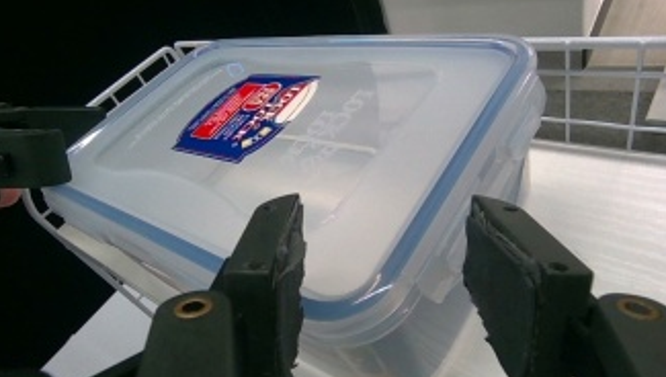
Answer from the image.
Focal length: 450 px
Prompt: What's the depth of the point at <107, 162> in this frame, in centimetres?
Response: Estimated at 20.3 cm.

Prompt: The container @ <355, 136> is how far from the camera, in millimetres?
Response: 135 mm, roughly.

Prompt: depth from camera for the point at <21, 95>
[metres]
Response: 1.015 m.

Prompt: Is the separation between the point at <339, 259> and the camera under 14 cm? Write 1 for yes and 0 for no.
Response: 1

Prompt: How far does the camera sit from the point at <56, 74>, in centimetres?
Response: It's roughly 105.5 cm from the lens.

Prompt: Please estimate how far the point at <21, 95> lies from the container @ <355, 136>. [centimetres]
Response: I'd say 114.0 cm.

